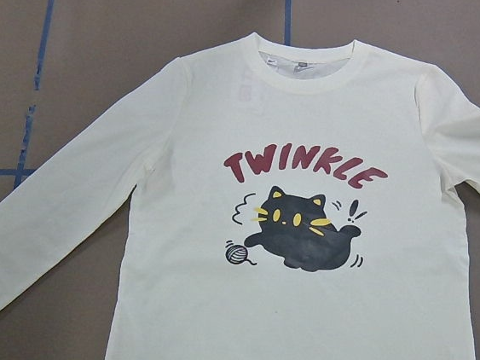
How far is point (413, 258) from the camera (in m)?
0.849
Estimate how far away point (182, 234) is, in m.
0.859
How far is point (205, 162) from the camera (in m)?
0.902
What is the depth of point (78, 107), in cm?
93.6
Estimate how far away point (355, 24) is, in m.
1.001
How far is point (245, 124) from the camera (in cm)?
92.9
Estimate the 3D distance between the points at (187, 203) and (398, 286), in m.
0.330
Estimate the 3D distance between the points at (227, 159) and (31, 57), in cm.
37.7
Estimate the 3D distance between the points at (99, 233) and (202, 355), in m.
0.237
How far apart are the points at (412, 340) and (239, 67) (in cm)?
50.8
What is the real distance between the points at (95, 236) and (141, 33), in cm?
36.1
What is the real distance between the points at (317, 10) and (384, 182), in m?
0.342
